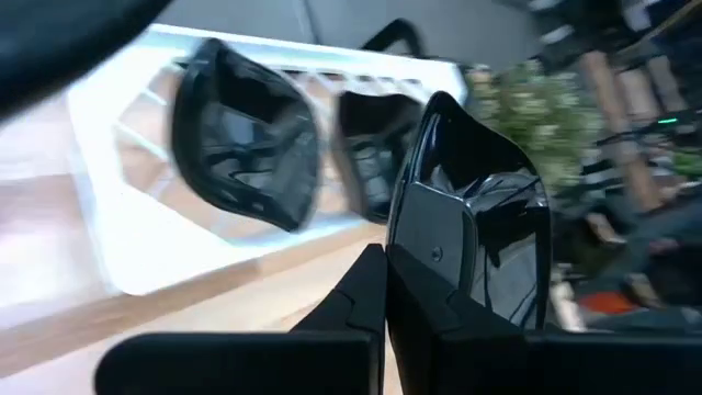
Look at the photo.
Find the true width of the glossy black leaf-shaped mini plate at (245, 136). I need it in meters. Leave out the unit. 0.081
Distance of the glossy black leaf-shaped mini plate at (245, 136) from the lens? I need it in meters. Leave out the unit. 0.203
